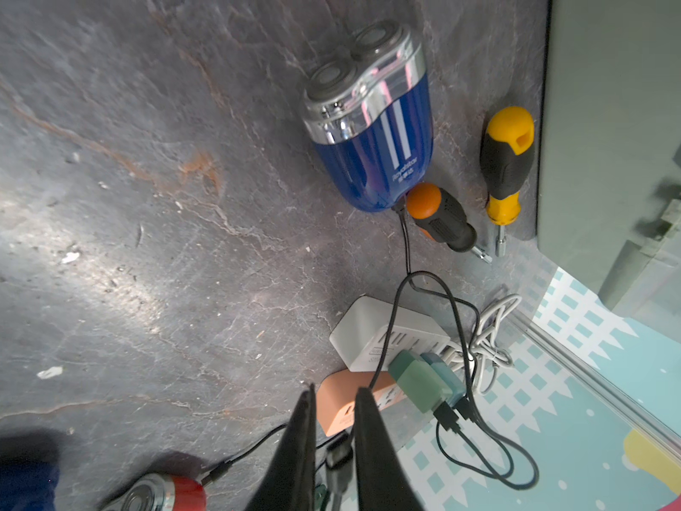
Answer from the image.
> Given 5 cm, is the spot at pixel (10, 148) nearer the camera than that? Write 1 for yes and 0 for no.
0
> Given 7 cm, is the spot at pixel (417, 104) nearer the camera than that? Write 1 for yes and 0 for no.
0
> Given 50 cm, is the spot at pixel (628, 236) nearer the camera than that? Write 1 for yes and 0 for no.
1
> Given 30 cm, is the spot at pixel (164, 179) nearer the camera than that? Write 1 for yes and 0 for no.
1
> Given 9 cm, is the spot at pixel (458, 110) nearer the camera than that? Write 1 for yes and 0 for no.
0
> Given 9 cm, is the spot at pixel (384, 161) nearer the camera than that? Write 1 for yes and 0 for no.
0
